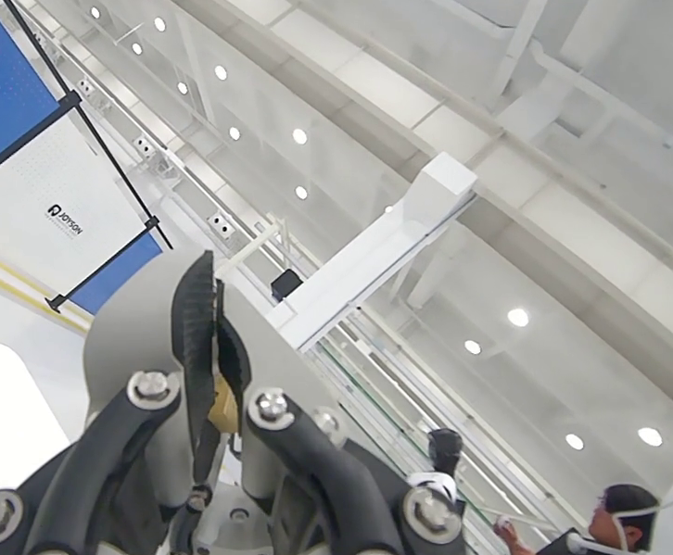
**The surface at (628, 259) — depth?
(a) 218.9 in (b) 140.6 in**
(a) 218.9 in

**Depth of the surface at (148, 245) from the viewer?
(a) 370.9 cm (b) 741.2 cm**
(a) 370.9 cm

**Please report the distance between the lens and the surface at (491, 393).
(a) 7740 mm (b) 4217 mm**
(a) 7740 mm

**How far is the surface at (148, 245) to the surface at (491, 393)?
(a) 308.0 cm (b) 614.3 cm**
(b) 614.3 cm

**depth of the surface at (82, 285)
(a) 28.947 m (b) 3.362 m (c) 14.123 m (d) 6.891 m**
(b) 3.362 m

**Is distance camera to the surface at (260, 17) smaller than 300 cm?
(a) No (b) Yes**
(a) No

